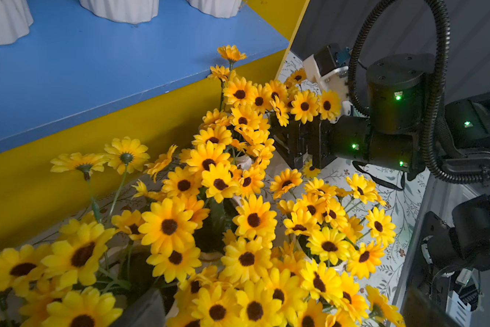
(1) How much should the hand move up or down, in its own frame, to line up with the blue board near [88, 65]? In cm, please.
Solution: up 5.7
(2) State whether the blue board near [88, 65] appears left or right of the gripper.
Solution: left
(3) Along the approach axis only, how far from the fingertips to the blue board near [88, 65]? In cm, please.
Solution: 19.7
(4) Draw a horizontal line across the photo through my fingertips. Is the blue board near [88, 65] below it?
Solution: no
